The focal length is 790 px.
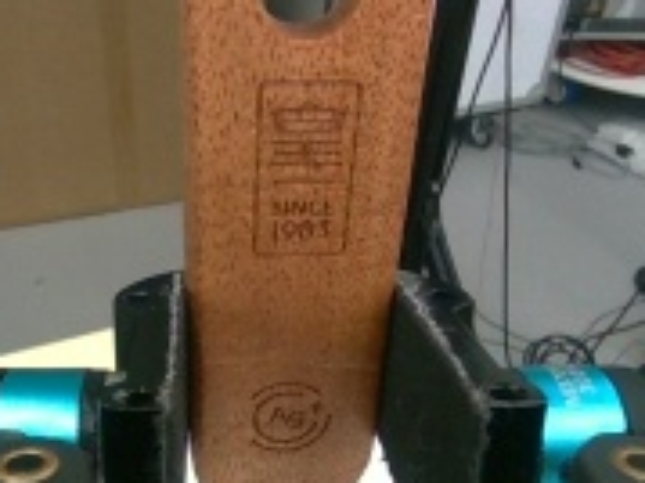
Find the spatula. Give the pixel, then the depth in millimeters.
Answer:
[308, 239], 92 millimeters

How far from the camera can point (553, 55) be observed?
8.720 feet

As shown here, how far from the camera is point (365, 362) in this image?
0.098 m

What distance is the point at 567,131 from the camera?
2602mm

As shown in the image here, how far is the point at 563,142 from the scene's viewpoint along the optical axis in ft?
8.320

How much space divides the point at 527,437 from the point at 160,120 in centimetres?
190.4

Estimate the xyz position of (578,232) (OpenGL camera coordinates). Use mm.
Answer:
(632, 16, -2099)

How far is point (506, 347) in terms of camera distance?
5.490 ft

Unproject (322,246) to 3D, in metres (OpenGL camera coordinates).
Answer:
(0.000, -0.001, -0.092)

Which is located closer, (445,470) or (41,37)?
(445,470)

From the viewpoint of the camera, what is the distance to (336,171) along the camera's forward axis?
90 millimetres

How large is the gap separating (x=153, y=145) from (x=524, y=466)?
1923 mm

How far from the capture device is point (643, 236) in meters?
2.114

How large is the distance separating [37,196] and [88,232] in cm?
15.2

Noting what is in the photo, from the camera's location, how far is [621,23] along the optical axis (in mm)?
2778

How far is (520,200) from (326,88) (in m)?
2.196

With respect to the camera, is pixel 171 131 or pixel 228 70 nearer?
pixel 228 70

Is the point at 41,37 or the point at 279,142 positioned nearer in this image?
the point at 279,142
